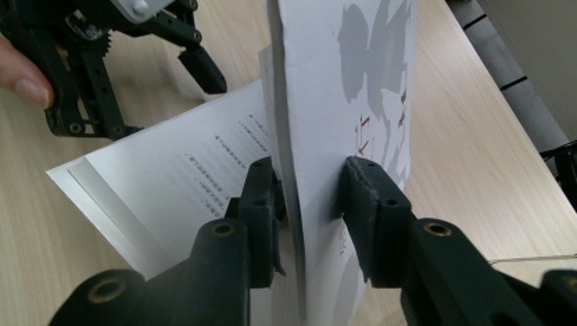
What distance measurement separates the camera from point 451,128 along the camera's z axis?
362 millimetres

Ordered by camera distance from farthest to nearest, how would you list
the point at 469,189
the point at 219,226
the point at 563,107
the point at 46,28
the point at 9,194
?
the point at 563,107 > the point at 469,189 > the point at 9,194 > the point at 46,28 > the point at 219,226

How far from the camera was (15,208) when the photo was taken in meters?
0.190

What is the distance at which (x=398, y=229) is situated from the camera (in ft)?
0.247

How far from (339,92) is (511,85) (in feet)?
5.739

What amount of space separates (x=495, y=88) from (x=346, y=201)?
433 mm

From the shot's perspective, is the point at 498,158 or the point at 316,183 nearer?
the point at 316,183

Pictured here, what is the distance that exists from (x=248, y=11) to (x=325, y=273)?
29.6 cm

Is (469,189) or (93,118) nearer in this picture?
(93,118)

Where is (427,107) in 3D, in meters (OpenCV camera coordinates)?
(0.167, -0.067, 0.362)

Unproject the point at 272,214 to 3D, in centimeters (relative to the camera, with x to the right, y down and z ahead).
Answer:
(-0.4, 1.3, 7.7)

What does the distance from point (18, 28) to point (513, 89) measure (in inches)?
71.41

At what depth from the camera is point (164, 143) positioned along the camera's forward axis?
16.8cm

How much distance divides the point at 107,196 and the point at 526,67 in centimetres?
147.8

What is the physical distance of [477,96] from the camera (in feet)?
1.318

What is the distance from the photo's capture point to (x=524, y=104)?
4.713ft

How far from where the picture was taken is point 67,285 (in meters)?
0.186

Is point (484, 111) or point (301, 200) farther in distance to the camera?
point (484, 111)

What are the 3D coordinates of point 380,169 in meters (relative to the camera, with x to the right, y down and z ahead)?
(0.029, 0.002, 0.094)

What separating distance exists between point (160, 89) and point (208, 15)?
0.099m

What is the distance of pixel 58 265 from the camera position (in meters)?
0.188

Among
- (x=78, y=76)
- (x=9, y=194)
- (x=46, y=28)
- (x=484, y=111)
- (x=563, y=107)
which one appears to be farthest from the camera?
(x=563, y=107)

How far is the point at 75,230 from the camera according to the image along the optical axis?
197 millimetres
